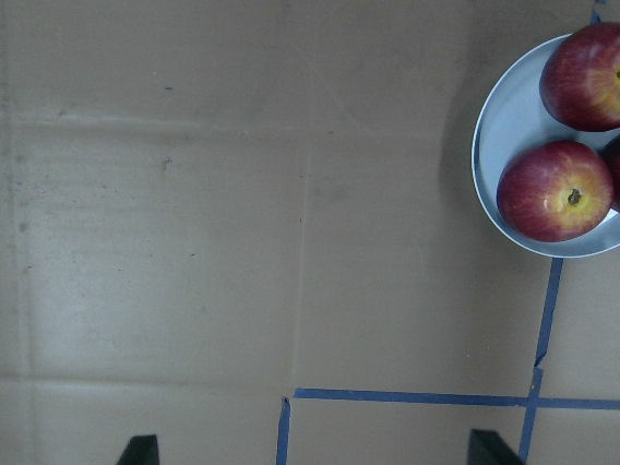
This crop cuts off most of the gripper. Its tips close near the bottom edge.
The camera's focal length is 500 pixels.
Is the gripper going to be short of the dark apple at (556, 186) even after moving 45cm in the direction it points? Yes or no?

no

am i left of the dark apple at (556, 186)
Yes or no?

yes

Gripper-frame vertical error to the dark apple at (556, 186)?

up 9.5cm

